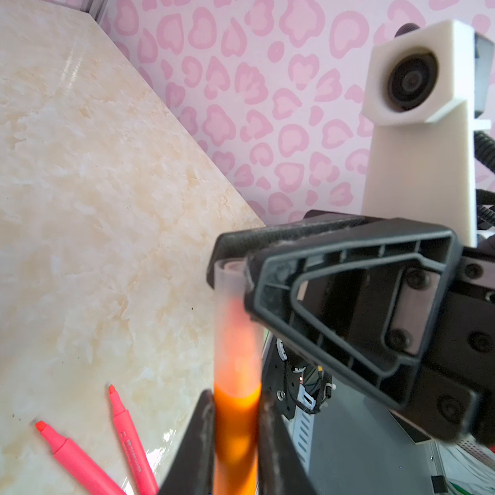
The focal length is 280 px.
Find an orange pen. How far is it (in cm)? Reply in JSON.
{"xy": [237, 334], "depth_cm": 7.8}
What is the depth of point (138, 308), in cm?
34.0
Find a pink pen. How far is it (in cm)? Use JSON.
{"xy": [72, 458], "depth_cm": 22.2}
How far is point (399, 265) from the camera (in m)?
0.104
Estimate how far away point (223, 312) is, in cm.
7.9
